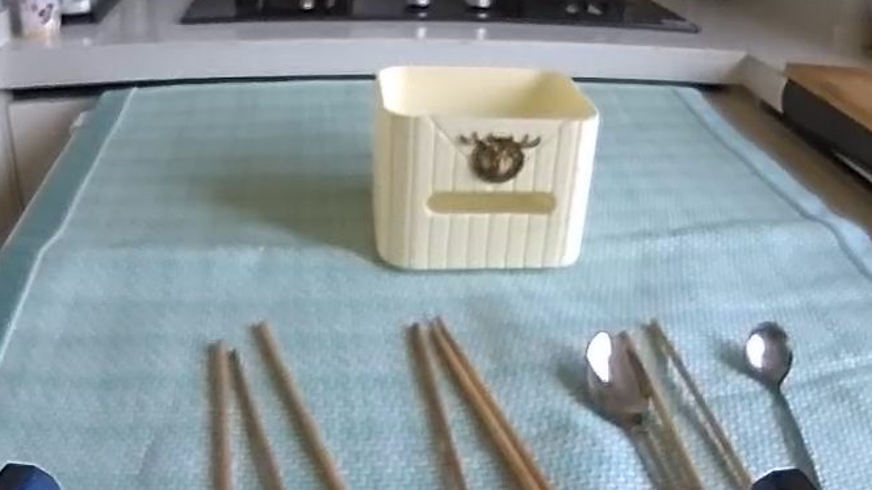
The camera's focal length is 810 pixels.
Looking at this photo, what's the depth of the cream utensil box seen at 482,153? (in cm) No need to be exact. 57
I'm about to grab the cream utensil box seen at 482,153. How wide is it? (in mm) 160
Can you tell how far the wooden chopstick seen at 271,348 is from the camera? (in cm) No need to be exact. 52
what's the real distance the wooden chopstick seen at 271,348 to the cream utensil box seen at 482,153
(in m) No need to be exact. 0.20
